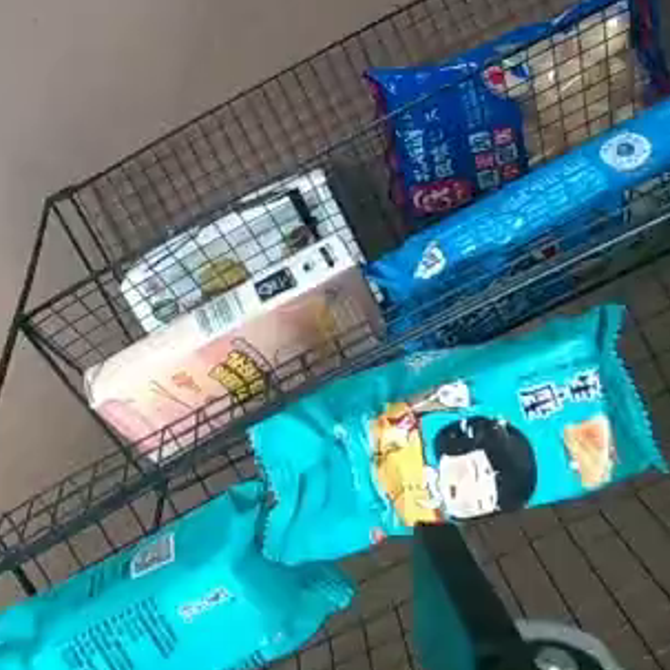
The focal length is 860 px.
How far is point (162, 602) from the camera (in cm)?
26.1
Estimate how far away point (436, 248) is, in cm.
42.7
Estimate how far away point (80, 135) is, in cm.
62.6
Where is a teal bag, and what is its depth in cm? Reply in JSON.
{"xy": [189, 611], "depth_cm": 26.0}
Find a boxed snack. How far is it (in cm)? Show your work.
Pixel: (310, 308)
Endpoints: (108, 422), (363, 280)
Size in the image = sqrt((363 - 108)^2 + (422 - 280)^2) = 292 px
True size ≈ 15.2 cm
Depth = focal length * true size / size in the image = 860 * 15.2 / 292 = 44.8 cm
